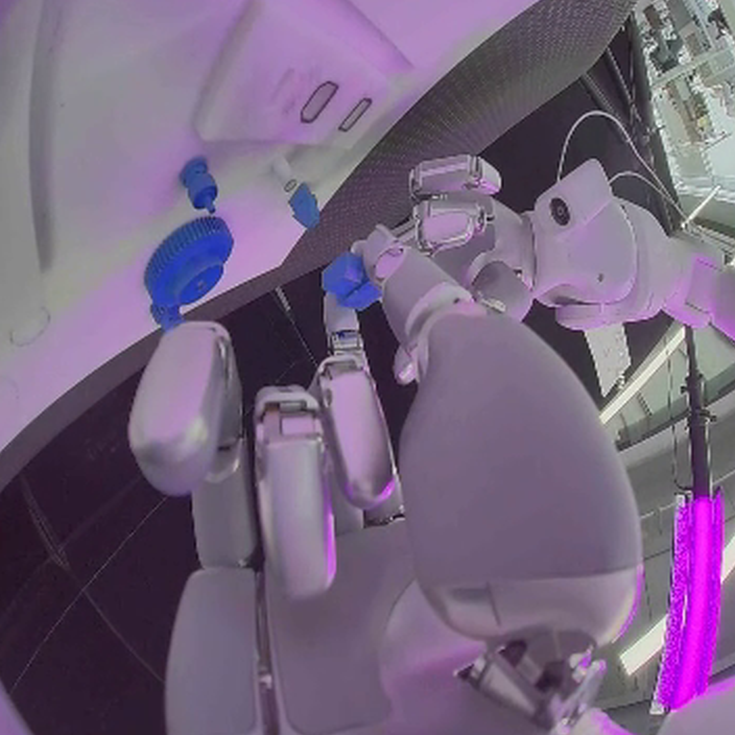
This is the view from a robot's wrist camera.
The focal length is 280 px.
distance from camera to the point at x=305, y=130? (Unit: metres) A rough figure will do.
0.13

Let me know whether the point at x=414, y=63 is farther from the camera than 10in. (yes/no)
no

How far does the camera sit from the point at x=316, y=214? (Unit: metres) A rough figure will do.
0.21

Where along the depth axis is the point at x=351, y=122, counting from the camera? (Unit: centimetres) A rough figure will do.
15

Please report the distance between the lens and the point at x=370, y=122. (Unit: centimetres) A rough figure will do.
16

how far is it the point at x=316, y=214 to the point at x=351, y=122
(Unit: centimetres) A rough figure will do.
7

